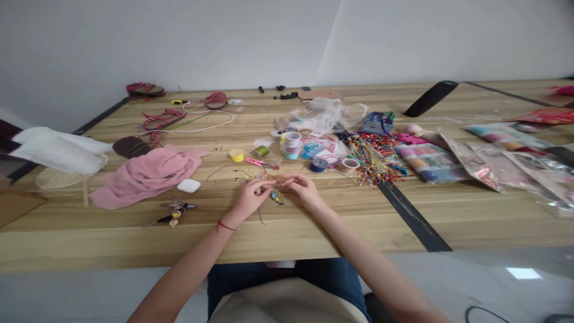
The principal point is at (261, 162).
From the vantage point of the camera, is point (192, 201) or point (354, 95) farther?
point (354, 95)

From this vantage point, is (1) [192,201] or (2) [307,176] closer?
(1) [192,201]

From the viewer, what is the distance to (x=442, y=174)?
15.85 inches

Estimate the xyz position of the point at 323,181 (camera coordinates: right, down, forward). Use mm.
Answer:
(188, 75, 426)

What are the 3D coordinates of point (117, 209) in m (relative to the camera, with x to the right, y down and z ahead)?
(-0.416, 0.182, 0.404)

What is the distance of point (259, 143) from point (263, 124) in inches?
6.53

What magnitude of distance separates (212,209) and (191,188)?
10.1 cm

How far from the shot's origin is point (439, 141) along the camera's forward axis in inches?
20.24

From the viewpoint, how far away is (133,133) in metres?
0.65

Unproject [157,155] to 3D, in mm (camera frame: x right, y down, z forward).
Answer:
(-311, -28, 418)

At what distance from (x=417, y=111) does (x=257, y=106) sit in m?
0.76

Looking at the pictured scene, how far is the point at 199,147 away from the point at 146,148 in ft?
0.66

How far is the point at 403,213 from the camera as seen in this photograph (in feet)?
1.17

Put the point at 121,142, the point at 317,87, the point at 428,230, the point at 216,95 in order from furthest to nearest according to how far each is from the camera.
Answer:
the point at 317,87 > the point at 216,95 > the point at 121,142 > the point at 428,230

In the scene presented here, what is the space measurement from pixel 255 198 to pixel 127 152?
504 millimetres

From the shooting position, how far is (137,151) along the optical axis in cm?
50.5

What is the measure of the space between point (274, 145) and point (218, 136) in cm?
25.2

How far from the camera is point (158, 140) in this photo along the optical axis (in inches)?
23.21

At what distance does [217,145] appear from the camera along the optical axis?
21.96 inches

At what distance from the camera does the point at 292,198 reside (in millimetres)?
382

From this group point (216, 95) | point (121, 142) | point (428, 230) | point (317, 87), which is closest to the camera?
point (428, 230)

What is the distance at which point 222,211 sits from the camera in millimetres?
372

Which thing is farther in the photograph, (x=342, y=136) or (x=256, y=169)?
(x=342, y=136)
